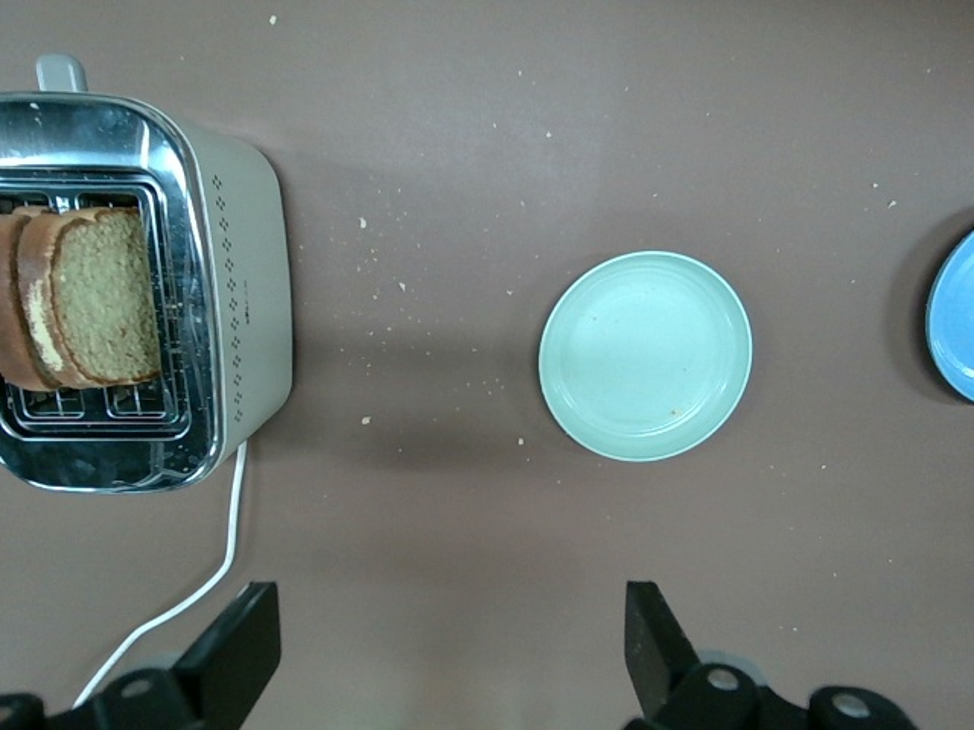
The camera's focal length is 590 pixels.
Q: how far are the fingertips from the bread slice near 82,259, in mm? around 304 mm
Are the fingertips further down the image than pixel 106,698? no
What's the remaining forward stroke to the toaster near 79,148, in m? around 0.189 m
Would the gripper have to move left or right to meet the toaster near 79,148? left
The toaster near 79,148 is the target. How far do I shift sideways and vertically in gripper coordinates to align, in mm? left 228 mm, up 175 mm
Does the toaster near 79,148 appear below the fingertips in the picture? no
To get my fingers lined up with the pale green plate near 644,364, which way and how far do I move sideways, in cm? right 15.5 cm
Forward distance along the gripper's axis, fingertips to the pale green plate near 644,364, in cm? around 40.4 cm
